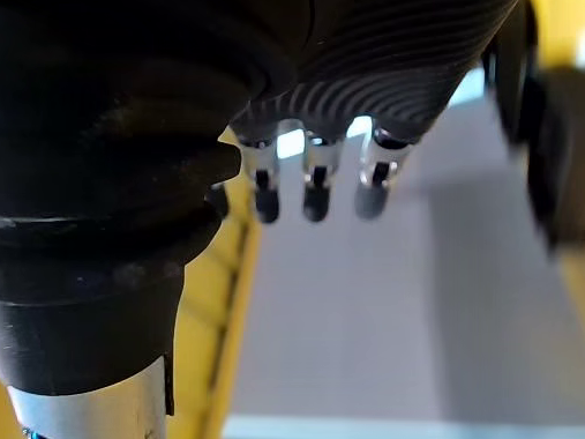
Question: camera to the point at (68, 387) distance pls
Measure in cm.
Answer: 6.3 cm

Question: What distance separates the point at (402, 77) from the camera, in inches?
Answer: 3.5 in

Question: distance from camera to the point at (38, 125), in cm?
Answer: 4.5 cm

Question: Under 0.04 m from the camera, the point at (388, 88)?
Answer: no

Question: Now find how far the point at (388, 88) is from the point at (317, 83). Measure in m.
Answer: 0.018 m

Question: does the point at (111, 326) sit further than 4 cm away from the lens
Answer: yes

